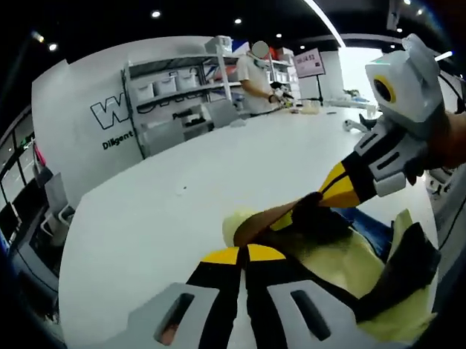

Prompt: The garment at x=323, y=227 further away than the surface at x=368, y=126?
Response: no

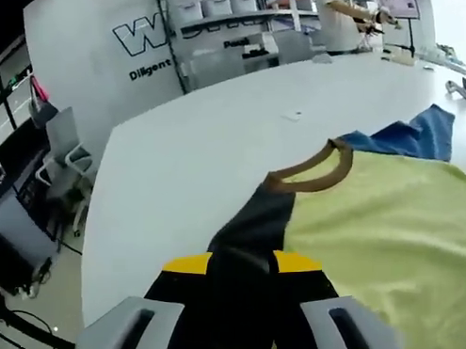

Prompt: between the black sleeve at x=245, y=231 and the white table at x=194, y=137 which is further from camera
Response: white table

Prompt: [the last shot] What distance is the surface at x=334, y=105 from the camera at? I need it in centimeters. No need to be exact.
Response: 41

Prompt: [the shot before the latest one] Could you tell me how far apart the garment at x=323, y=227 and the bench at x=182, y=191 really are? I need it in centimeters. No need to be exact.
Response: 34

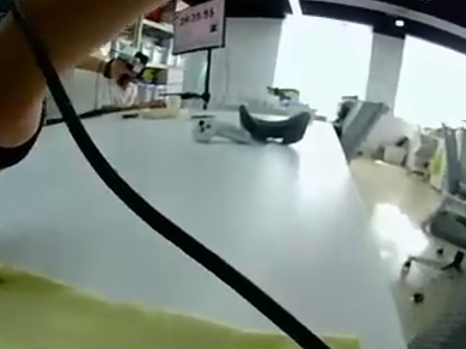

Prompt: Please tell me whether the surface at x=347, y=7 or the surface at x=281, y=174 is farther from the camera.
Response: surface at x=347, y=7

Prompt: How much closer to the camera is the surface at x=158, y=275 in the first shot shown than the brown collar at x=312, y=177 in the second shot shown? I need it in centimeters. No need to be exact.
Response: 6

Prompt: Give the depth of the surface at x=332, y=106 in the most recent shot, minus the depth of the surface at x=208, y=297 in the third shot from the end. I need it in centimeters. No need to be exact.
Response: 516

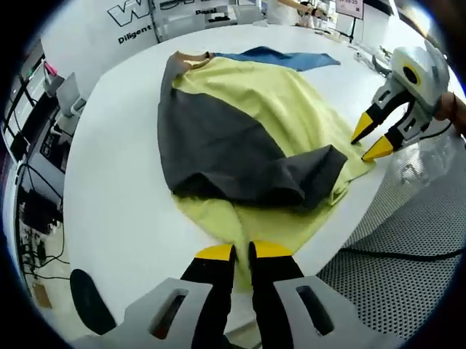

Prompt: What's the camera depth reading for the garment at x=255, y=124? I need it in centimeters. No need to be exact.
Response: 18

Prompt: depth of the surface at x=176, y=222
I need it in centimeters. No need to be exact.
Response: 13

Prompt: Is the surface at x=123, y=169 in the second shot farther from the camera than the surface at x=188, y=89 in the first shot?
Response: no

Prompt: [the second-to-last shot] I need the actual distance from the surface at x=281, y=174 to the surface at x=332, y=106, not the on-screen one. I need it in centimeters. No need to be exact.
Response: 522

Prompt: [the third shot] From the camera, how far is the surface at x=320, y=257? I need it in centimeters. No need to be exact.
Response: 21

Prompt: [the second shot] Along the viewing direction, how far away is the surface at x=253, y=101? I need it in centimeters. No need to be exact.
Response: 54

